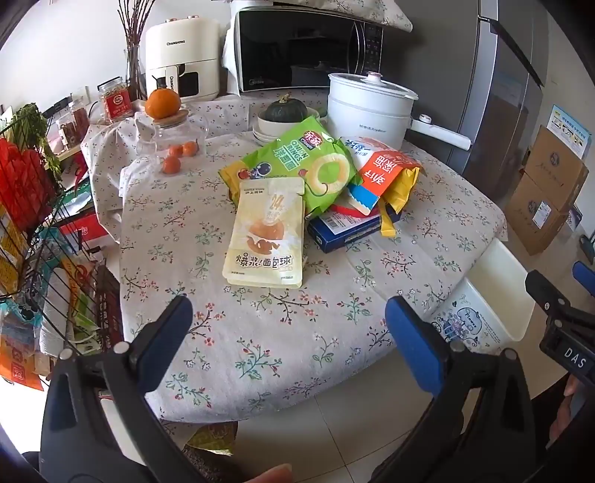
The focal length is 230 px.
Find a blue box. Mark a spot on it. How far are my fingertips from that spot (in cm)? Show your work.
Where the fingertips would meet: at (287, 293), depth ≈ 13.1 cm
Blue box: at (331, 232), depth ≈ 30.2 cm
Ahead = object depth − fingertip depth = 30.2 − 13.1 = 17.1 cm
Right of the fingertips ≈ 5.9 cm
Down from the fingertips ≈ -3.7 cm
Straight-line distance = √(ahead² + right² + down²) = √(17.1² + 5.9² + (-3.7)²) = 18.5 cm
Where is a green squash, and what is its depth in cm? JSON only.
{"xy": [288, 109], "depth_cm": 45.9}
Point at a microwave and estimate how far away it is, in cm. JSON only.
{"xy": [283, 47], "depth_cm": 45.4}
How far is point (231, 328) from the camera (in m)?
0.231
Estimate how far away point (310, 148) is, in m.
0.327
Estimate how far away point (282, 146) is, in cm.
34.3
